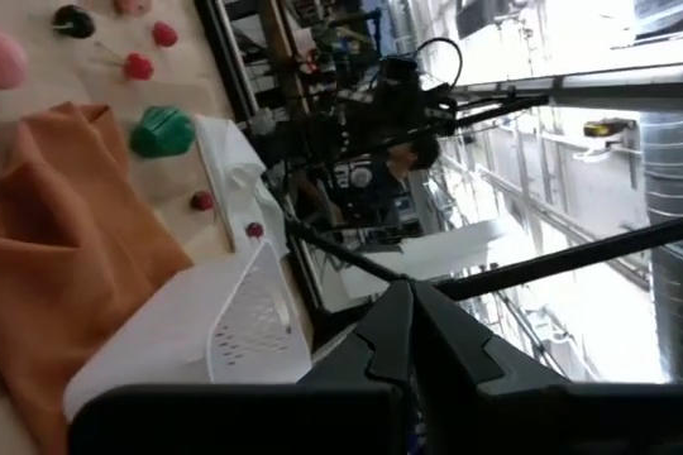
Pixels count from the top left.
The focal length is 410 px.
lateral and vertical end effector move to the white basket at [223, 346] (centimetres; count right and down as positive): [-16.4, 18.7]
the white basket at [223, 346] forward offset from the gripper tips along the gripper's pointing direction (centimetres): 24.0
